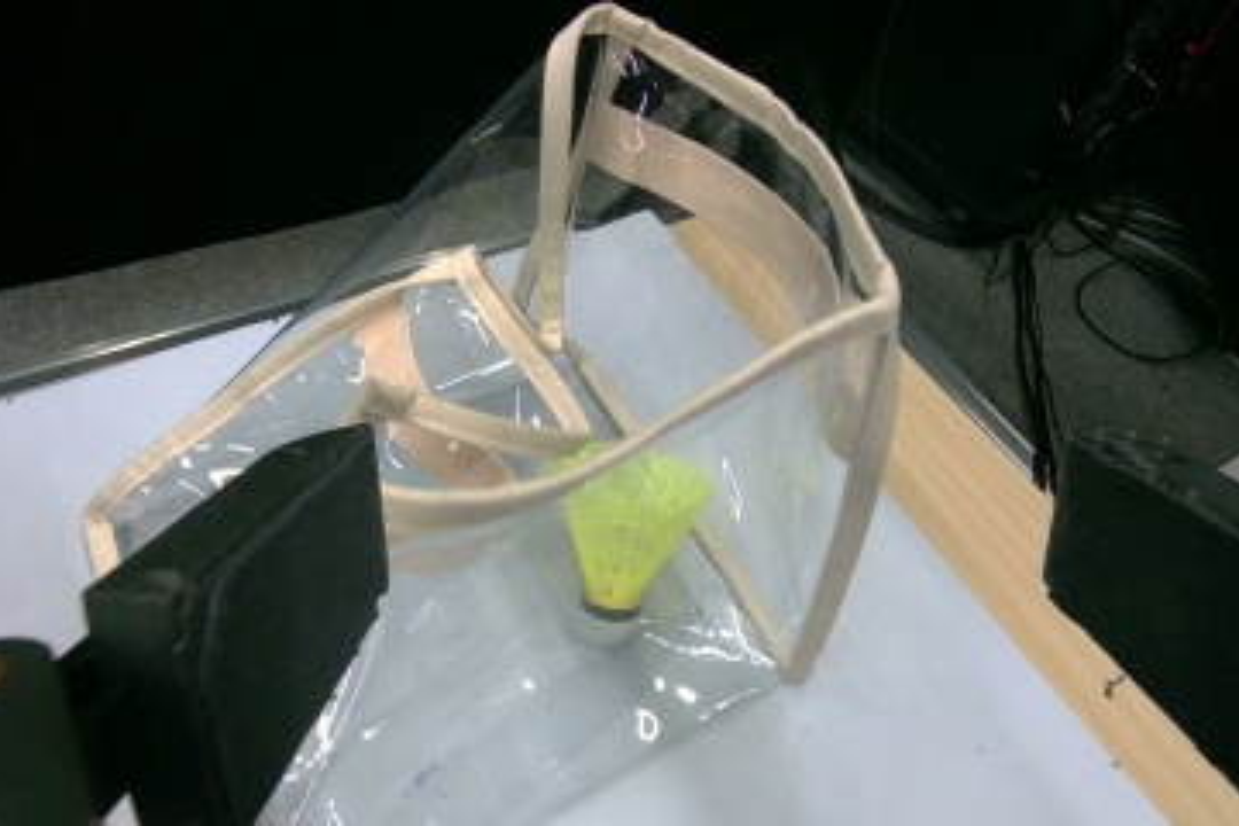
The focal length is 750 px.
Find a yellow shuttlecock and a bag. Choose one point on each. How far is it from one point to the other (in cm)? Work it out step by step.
Yellow shuttlecock: at (634, 507), depth ≈ 29.6 cm
Bag: at (600, 335), depth ≈ 43.6 cm
Gap in the image plane ≈ 8.5 cm
Depth gap = 43.6 - 29.6 = 14.0 cm
Total distance = √(gap in the image plane² + depth gap²) = √(8.5² + 14.0²) = 16.4 cm
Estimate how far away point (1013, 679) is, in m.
0.334
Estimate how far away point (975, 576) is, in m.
0.384
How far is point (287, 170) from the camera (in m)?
1.112
